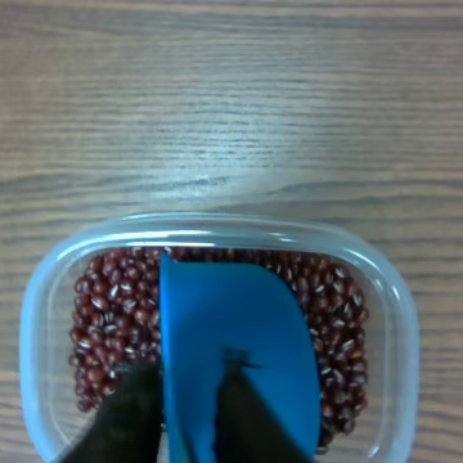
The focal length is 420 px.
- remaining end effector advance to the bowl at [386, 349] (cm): 6.0
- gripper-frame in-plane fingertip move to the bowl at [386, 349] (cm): right: 7.6 / down: 4.1
